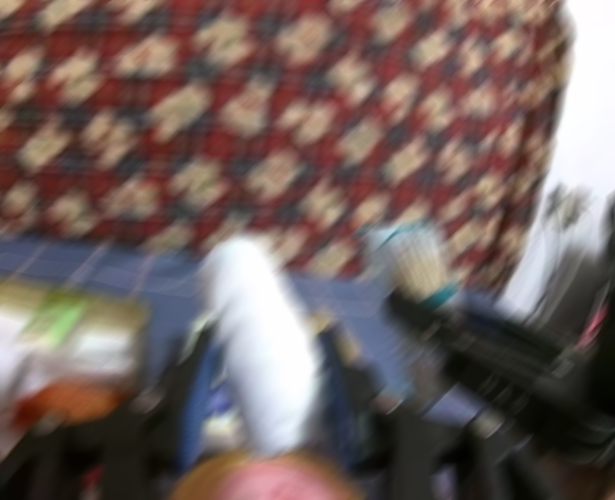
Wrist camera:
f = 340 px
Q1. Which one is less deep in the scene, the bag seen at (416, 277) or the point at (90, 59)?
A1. the bag seen at (416, 277)

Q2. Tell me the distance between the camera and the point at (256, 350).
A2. about 9.6 cm

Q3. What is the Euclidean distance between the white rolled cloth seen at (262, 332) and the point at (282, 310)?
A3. about 1.2 cm

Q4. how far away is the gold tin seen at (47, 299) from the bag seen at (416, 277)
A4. about 31.2 cm

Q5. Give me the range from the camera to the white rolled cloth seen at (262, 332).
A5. about 10.0 cm

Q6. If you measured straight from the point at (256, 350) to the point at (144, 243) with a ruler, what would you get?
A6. about 43.7 cm

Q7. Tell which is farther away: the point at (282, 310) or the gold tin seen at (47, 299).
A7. the gold tin seen at (47, 299)

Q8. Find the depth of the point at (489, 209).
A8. about 64.4 cm

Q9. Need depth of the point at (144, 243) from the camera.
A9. about 46.5 cm

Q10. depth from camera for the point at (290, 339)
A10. about 10.1 cm

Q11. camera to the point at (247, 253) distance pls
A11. about 11.9 cm

